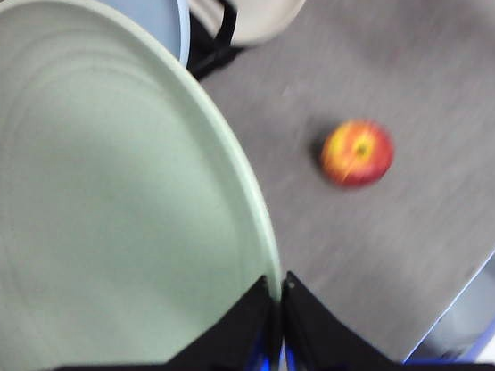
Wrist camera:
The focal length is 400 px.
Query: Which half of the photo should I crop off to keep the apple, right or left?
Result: Left.
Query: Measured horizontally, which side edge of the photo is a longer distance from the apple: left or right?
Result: Left.
